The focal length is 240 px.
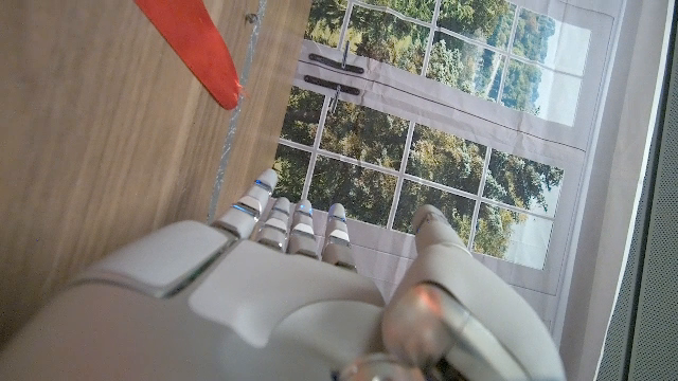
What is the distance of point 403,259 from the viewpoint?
20.95 inches

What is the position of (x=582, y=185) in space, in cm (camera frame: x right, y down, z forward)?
(59.0, -2.9, 58.3)

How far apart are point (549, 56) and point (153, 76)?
2.649 feet

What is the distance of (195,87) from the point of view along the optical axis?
16.9 cm

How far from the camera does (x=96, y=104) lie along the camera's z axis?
4.01 inches

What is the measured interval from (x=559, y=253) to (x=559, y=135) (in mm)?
267

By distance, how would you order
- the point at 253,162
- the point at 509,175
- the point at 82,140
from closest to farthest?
the point at 82,140
the point at 253,162
the point at 509,175

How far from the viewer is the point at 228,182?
10.77 inches

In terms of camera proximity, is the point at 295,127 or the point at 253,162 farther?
the point at 295,127

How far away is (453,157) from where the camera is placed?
1.805 feet

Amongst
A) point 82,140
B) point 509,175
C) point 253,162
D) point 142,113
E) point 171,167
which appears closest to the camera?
point 82,140

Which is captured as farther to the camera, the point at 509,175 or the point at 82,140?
the point at 509,175

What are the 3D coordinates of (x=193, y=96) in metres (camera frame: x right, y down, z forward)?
(-0.108, -0.067, 0.169)

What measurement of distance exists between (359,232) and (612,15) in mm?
820

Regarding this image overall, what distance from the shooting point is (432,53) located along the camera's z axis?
21.63 inches

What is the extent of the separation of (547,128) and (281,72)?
0.63 m

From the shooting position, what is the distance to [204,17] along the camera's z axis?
6.26 inches

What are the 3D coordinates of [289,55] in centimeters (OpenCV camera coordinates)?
(-9.8, -24.1, 43.0)

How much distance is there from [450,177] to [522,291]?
1.019ft

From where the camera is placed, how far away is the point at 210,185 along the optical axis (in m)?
0.23

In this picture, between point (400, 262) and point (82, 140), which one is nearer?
point (82, 140)

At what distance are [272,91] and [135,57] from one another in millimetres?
273

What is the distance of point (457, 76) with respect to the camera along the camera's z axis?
0.56 m
